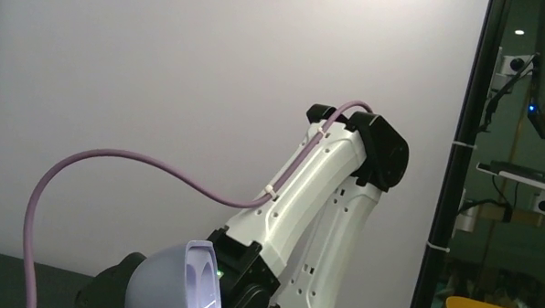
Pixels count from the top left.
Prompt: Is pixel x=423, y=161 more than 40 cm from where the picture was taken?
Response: yes

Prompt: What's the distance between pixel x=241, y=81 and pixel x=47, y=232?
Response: Between pixel x=241, y=81 and pixel x=47, y=232, the distance is 54.2 cm.

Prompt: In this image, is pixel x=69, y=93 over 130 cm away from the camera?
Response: no

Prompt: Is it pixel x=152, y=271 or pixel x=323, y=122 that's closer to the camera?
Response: From the camera's viewpoint, the closer of pixel x=152, y=271 and pixel x=323, y=122 is pixel x=152, y=271.

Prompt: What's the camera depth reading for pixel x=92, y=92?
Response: The scene depth at pixel x=92, y=92 is 83.5 cm.

